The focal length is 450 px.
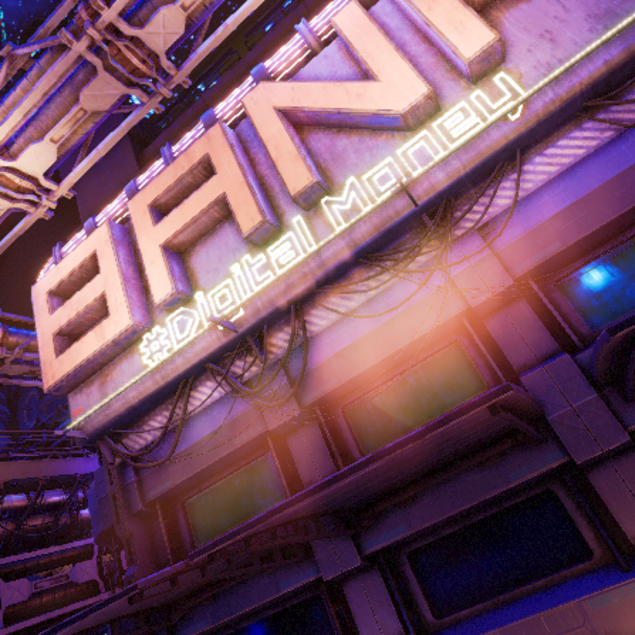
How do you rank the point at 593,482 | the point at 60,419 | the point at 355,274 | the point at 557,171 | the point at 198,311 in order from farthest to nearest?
the point at 60,419 → the point at 198,311 → the point at 355,274 → the point at 557,171 → the point at 593,482

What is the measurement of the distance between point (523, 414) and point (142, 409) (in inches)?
345

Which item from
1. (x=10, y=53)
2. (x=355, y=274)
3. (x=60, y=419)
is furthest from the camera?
(x=60, y=419)

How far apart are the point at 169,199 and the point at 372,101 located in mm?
5637

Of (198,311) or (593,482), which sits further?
(198,311)

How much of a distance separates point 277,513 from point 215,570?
5.10 m

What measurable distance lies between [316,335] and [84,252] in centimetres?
688

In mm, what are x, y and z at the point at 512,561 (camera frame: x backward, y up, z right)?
(-8204, -4227, 3388)

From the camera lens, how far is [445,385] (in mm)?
9322

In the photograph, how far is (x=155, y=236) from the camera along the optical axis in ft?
35.6

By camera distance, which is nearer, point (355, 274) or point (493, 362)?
point (493, 362)

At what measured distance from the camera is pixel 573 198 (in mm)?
8186

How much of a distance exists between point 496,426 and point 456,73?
21.7 feet

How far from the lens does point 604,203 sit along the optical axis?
792 centimetres

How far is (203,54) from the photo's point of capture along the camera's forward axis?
11.5 meters

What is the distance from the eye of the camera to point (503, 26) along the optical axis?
834cm

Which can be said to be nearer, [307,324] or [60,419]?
[307,324]

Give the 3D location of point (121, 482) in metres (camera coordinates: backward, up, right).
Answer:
(-11.79, -4.15, -4.98)

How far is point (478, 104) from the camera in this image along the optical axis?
26.8 ft

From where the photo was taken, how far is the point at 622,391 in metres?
7.00

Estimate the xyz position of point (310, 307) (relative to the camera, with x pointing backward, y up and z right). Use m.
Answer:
(-10.03, 0.24, -0.16)

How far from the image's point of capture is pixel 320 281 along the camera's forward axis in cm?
949

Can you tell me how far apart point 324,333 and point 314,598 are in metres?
5.46
